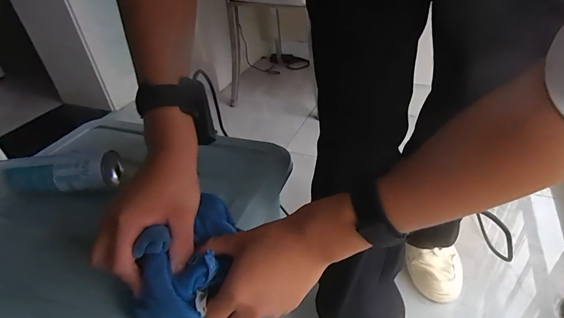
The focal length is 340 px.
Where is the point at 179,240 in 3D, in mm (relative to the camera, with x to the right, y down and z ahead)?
(-92, 74, 314)

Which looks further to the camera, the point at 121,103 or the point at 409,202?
the point at 121,103

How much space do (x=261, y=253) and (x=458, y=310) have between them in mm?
522

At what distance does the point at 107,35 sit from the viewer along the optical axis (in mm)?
1316

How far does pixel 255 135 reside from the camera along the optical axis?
1.23 m

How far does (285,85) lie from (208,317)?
1230 mm

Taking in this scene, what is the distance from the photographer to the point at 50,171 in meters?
0.47

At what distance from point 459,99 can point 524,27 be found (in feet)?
0.33

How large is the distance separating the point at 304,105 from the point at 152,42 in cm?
98.9

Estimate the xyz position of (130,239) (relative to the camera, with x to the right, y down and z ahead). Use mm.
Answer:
(-129, 69, 300)

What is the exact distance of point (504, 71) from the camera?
0.40 meters

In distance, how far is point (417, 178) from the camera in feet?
0.79

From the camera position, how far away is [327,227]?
0.26 metres

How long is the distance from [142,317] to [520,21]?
1.646 feet

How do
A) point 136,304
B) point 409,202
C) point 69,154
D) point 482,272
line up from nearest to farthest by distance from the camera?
point 409,202, point 136,304, point 69,154, point 482,272

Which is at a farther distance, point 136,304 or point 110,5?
point 110,5

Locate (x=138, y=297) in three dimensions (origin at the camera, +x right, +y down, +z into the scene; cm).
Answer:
(-12.6, 12.3, 30.7)

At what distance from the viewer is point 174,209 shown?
31.9 cm

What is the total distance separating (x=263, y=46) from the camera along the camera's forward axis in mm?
1859

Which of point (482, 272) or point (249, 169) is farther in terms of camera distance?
point (482, 272)

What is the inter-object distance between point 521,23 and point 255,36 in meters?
1.56

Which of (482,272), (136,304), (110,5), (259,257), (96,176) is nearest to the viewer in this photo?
(259,257)

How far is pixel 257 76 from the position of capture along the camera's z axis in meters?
1.58
